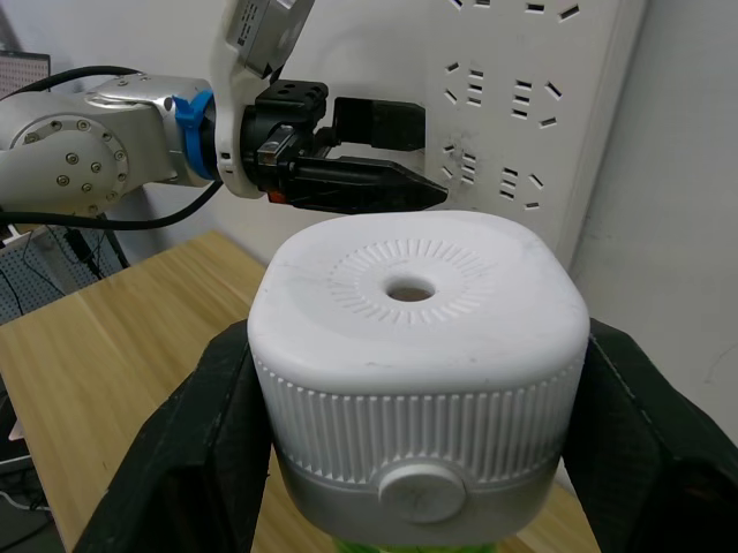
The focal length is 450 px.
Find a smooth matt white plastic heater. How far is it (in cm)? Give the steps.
Location: (419, 339)
Edges: (260, 379), (578, 379)
Apparent span = 578 - 260 = 318 px
Physical span ≈ 4.8 cm
Distance = focal length * physical span / apparent span = 450 * 4.8 / 318 = 6.8 cm
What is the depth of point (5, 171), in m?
0.20
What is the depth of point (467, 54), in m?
0.21
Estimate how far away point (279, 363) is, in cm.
6.4
